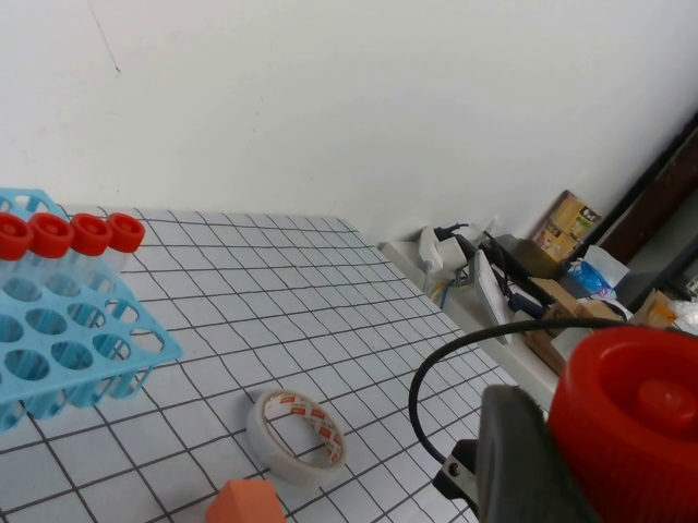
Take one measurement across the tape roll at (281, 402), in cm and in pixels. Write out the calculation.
Physical span ≈ 8.8 cm
Opposite edges: (257, 399), (334, 476)
Span in pixels = √((334 − 257)² + (476 − 399)²) = 109 px
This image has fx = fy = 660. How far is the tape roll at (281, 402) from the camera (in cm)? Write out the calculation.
Distance from the camera = focal length × physical span / span in pixels = 660 × 8.8 / 109 = 53.3 cm
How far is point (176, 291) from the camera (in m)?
0.636
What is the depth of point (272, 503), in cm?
43.4
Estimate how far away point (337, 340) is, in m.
0.738
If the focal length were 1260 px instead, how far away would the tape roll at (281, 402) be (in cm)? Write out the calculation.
Distance from the camera = focal length × physical span / span in pixels = 1260 × 8.8 / 109 = 101.7 cm
